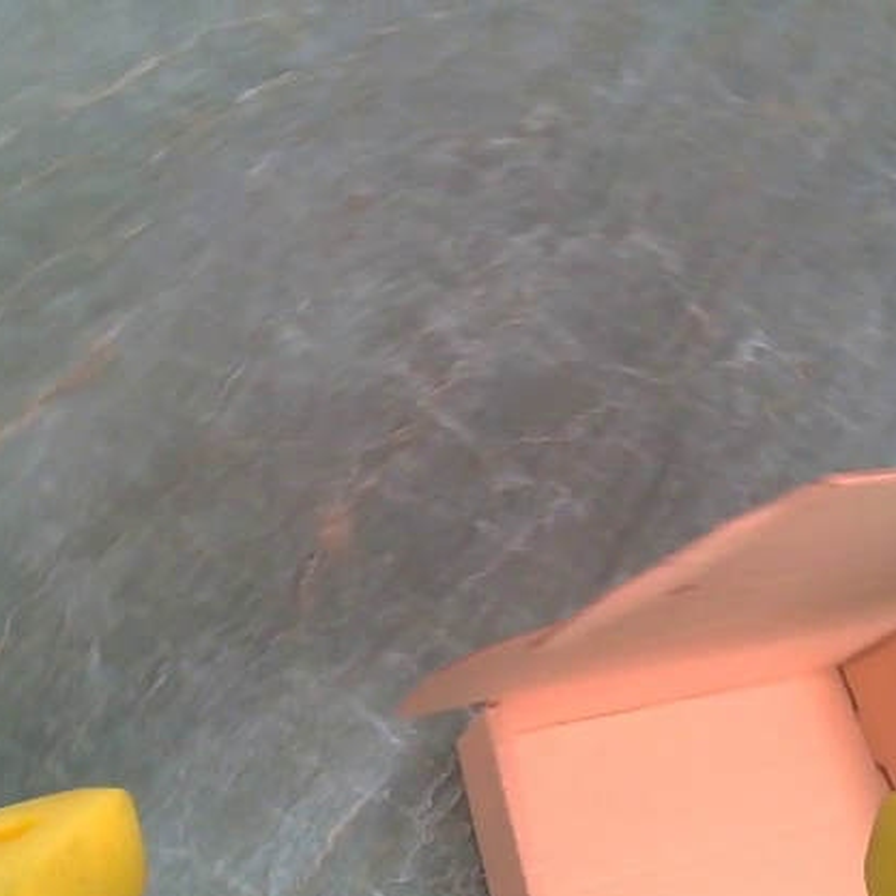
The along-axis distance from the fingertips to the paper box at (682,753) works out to 146 mm.
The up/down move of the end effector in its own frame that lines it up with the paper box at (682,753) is 117 mm down.
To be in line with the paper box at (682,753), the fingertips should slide 58 mm right.
